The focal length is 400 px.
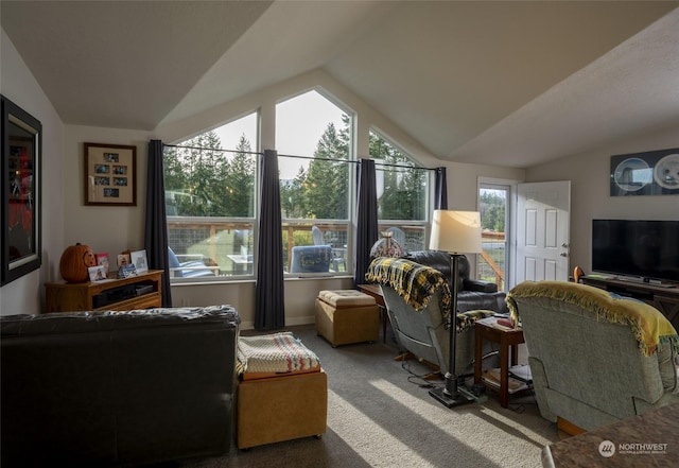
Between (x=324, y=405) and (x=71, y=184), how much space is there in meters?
3.26

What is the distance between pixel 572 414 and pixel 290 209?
352 centimetres

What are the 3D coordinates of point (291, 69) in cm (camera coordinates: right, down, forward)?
(-53, -182, 445)

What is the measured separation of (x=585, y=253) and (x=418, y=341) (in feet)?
11.7

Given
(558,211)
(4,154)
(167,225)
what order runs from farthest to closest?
(558,211) > (167,225) > (4,154)

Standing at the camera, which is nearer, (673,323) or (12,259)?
(12,259)

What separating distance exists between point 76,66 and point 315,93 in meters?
2.85

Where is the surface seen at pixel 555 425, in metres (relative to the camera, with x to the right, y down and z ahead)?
(1.36, 1.20, 2.53)

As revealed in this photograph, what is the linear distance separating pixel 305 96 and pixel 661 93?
3741mm

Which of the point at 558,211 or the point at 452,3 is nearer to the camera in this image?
the point at 452,3

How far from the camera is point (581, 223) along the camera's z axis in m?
5.56

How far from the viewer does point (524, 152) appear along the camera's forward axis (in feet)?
18.1

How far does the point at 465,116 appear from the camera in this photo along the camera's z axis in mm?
4668

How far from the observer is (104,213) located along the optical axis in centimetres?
399

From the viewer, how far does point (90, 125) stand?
12.7 ft

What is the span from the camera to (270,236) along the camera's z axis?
4.53m

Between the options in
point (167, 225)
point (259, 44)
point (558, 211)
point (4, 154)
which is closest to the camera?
point (4, 154)

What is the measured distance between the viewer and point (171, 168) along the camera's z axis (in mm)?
4344

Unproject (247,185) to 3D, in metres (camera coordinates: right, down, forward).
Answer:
(-1.07, -0.57, 4.70)

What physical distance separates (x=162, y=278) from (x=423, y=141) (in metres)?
3.70

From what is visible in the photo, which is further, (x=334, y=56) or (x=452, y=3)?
(x=334, y=56)

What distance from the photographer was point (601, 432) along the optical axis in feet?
2.10

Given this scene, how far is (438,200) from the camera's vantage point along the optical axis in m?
5.61
